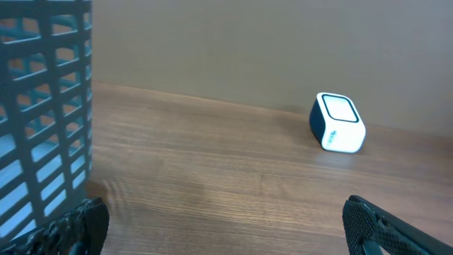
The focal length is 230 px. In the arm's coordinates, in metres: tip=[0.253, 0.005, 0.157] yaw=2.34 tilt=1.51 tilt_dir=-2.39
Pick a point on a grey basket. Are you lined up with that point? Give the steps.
Grey basket: pixel (44, 25)
Spot straight below the gripper: below the picture
Error right in the picture ≈ -0.130 m
Error up in the picture ≈ 0.100 m
Picture right, in the arm's axes = (cos(yaw), sin(yaw)) = (cos(2.34), sin(2.34)) = (-0.696, 0.718)
Picture up, in the arm's axes = (-sin(yaw), cos(yaw)) = (-0.718, -0.696)
Move = error right × picture right + error up × picture up = -0.130 × (-0.696, 0.718) + 0.100 × (-0.718, -0.696) = (0.019, -0.163) m
Target = tip + move = (0.253, 0.005) + (0.019, -0.163) = (0.272, -0.158) m
Distance to move = √(0.019² + (-0.163)²) = 0.164 m
Lined up (within 0.02 m)? 0.164 ≥ 0.02, so no
